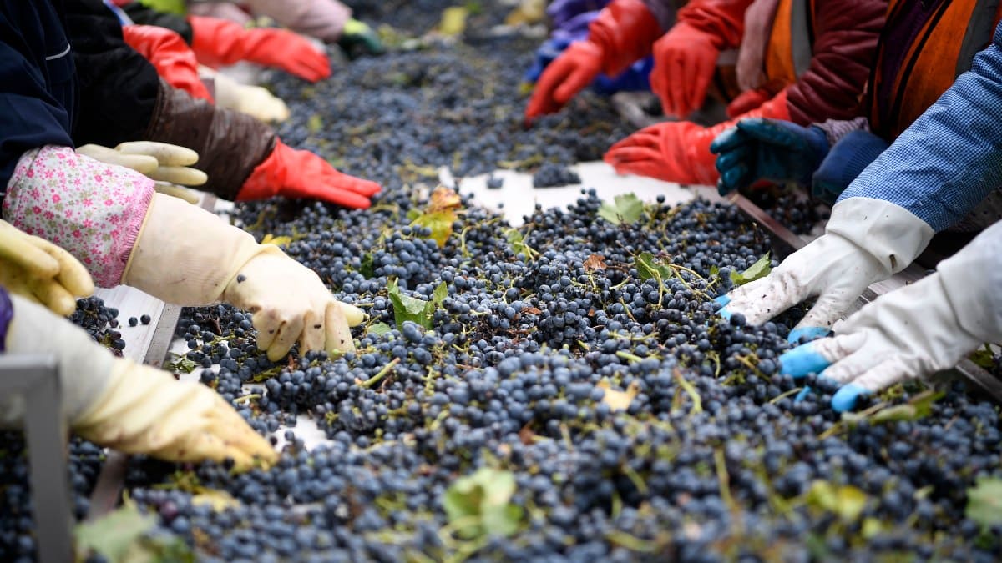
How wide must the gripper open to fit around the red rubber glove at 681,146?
0.3 feet
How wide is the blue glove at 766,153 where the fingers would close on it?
0.3 feet
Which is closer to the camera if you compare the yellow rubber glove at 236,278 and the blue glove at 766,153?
the yellow rubber glove
